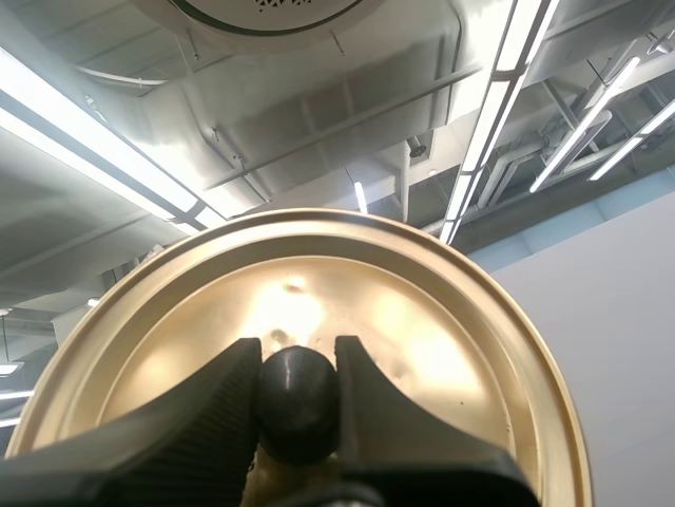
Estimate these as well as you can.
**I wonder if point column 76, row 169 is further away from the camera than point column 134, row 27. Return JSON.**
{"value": false}

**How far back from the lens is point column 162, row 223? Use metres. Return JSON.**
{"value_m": 2.8}

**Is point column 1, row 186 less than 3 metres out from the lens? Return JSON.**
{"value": true}

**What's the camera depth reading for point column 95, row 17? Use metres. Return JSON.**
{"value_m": 2.1}

